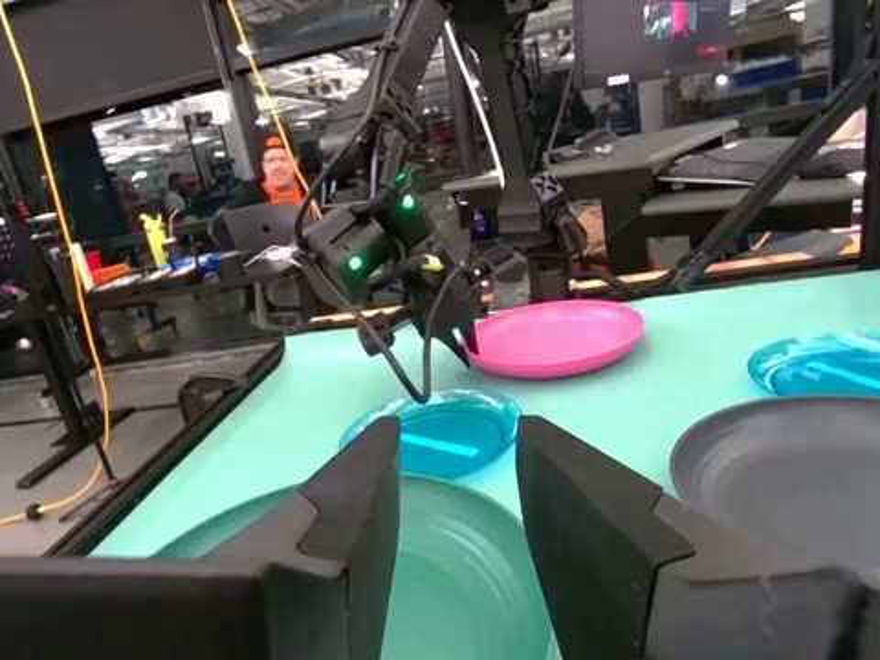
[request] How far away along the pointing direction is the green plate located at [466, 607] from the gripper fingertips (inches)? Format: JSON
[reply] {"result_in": 5.7}
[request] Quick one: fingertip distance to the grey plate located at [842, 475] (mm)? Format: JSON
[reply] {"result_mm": 366}
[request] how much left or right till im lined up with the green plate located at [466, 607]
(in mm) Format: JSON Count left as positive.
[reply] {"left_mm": -23}
